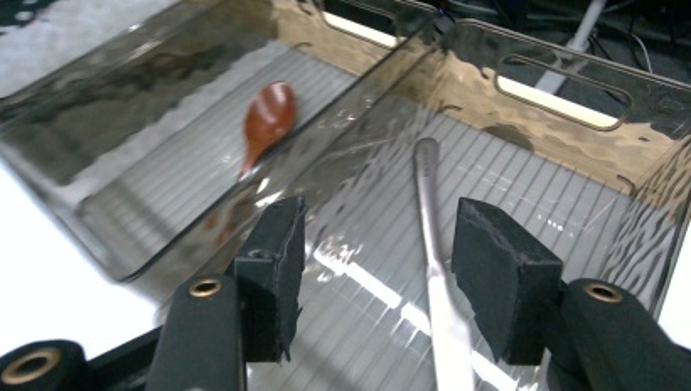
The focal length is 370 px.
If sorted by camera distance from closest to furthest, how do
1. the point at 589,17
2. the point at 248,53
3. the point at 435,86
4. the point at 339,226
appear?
the point at 339,226 → the point at 435,86 → the point at 248,53 → the point at 589,17

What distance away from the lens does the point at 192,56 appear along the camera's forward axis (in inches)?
12.48

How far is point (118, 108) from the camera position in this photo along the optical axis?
29.0cm

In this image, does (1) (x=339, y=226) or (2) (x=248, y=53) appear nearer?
(1) (x=339, y=226)

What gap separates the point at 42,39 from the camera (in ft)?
1.17

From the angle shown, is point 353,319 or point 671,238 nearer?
point 671,238

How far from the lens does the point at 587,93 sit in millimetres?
257

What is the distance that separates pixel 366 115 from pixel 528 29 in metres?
1.53

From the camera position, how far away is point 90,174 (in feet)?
0.96

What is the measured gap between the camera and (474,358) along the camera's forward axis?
0.20m

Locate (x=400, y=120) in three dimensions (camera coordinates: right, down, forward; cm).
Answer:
(3.8, -5.3, 25.8)

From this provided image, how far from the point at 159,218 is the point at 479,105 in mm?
254

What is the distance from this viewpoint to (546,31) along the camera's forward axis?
1450 millimetres

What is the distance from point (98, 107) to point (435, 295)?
282mm

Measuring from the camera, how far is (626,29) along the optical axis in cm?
140.3

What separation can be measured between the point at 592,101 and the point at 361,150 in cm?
16.9

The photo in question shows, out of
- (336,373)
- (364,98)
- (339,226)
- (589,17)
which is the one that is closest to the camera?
(336,373)

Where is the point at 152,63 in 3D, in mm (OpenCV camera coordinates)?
(-155, -107, 293)

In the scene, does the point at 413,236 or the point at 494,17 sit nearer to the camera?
the point at 413,236

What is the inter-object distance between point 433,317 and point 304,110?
19.9 centimetres

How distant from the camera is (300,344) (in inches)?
8.15

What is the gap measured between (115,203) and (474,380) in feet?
0.89

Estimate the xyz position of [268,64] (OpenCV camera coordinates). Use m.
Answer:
(-0.075, -0.129, 0.360)
